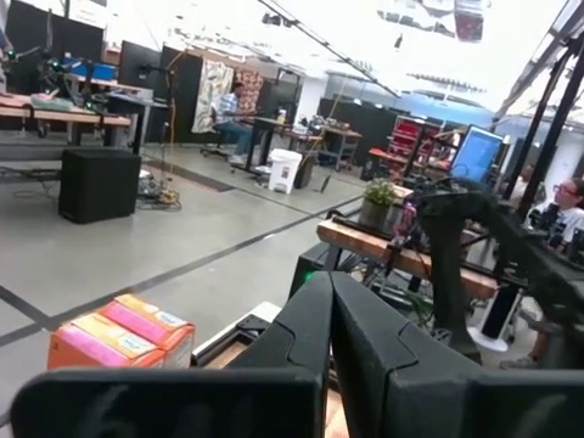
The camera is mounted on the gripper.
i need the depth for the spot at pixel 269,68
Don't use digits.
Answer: Five hundred thirty-seven centimetres
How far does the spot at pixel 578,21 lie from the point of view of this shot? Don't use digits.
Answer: Two hundred forty-three centimetres
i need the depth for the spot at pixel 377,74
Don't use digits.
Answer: Five hundred seven centimetres
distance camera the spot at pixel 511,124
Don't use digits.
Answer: Four hundred eighty-four centimetres
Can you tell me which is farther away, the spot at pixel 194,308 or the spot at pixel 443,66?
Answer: The spot at pixel 443,66
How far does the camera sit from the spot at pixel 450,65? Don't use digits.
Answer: Four hundred eighty-one centimetres
